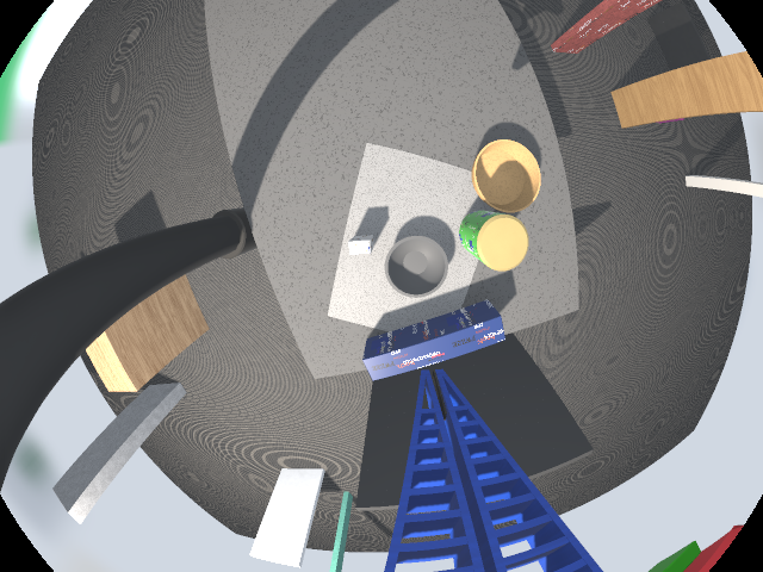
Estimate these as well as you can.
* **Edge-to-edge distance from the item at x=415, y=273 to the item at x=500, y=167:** 0.09 m
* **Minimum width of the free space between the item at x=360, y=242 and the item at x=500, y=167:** 0.17 m
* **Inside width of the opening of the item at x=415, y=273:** 0.09 m
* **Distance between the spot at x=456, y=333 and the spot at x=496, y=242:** 0.16 m
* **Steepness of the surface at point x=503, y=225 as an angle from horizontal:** 0 degrees
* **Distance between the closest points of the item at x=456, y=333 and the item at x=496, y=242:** 0.08 m
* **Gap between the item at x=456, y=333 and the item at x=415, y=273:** 0.06 m
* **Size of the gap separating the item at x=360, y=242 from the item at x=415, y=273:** 0.02 m
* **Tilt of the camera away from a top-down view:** 19 degrees
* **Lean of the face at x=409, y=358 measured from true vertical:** 90 degrees
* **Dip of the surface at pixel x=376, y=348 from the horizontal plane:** 90 degrees
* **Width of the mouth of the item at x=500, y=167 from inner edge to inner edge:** 0.10 m
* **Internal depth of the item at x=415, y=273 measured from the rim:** 0.03 m
